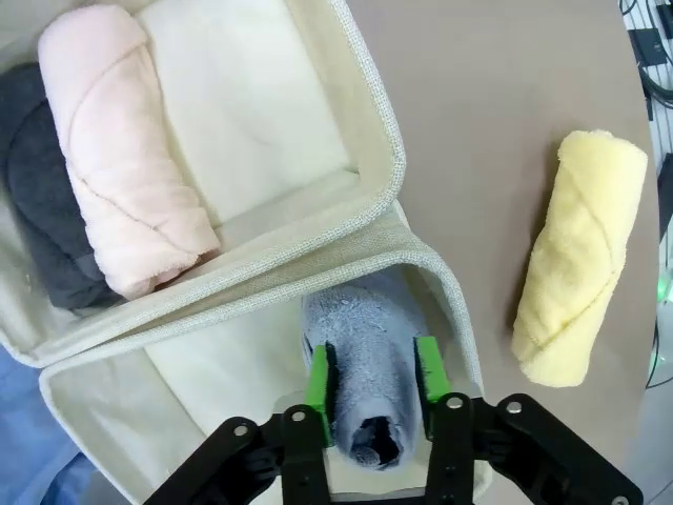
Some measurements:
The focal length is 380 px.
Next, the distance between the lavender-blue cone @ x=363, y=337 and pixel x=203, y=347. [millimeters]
About 236 millimeters.

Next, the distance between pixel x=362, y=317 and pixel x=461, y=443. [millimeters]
About 89 millimeters.

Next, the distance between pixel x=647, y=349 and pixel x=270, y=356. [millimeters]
About 481 millimeters.

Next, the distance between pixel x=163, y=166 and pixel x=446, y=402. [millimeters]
About 214 millimeters.

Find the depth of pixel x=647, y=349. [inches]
About 14.9 inches.

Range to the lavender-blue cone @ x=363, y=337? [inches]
About 6.0 inches.

